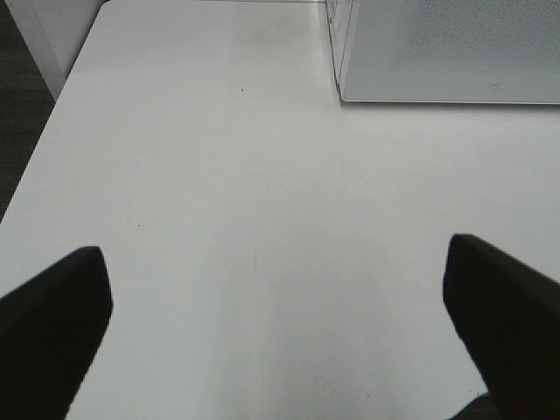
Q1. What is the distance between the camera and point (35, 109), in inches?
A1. 77.2 inches

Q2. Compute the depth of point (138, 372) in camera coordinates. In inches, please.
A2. 13.6 inches

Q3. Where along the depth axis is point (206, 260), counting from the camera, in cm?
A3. 41.0 centimetres

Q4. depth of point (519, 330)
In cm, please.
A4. 9.1 centimetres

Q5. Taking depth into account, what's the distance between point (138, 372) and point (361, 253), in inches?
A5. 8.7 inches

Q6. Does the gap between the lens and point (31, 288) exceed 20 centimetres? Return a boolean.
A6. False

